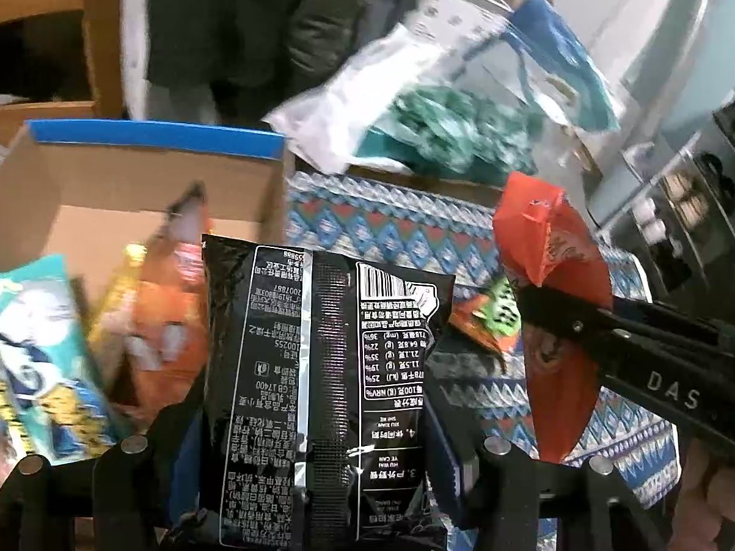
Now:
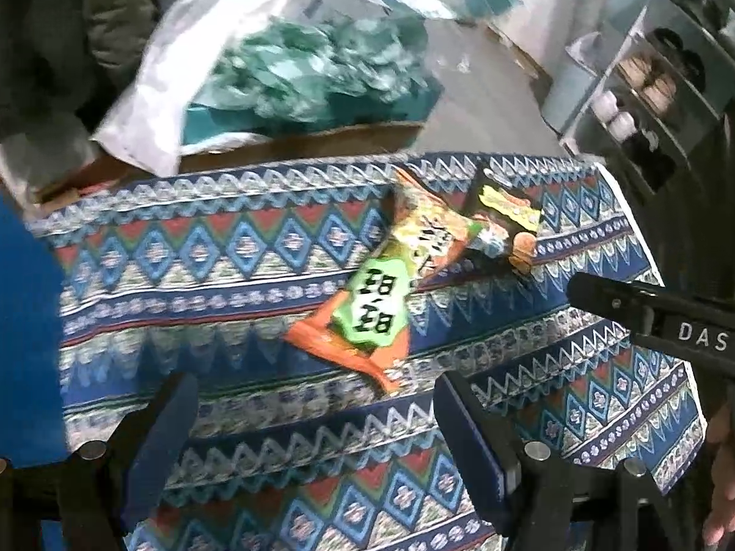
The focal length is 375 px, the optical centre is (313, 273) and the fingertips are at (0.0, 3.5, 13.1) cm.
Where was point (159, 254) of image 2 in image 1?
[363, 234]
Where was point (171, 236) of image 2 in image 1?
[372, 224]
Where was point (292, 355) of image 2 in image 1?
[443, 331]
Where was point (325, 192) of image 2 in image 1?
[471, 227]
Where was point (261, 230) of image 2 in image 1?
[429, 241]
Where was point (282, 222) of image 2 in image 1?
[443, 239]
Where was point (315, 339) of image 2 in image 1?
[463, 322]
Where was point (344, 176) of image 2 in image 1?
[483, 219]
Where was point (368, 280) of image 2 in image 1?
[505, 290]
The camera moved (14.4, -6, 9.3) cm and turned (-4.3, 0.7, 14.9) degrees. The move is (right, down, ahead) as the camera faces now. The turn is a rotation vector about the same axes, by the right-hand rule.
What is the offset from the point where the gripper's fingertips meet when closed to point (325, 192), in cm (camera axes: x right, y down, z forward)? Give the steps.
In image 1: (471, 227)
Lens distortion: too large to triangulate
Estimated depth ≈ 30.6 cm
Right of the camera ≈ 1.0 cm
Down from the camera ≈ -6.8 cm
From the fingertips = (right, down, depth) - fingertips = (1.0, -6.8, 30.6) - (0.0, 3.5, 13.1) = (1.0, -10.3, 17.5) cm
Between the fingers? no
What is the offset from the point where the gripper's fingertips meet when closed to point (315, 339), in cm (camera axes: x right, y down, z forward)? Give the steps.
In image 1: (463, 322)
Lens distortion: too large to triangulate
Estimated depth ≈ 24.8 cm
Right of the camera = (x - centre x) * depth / focal length = (315 - 313) * 24.8 / 375 = 0.1 cm
Down from the camera = (y - centre y) * depth / focal length = (339 - 273) * 24.8 / 375 = 4.4 cm
From the fingertips = (right, down, depth) - fingertips = (0.1, 4.4, 24.8) - (0.0, 3.5, 13.1) = (0.1, 0.9, 11.7) cm
Between the fingers? no
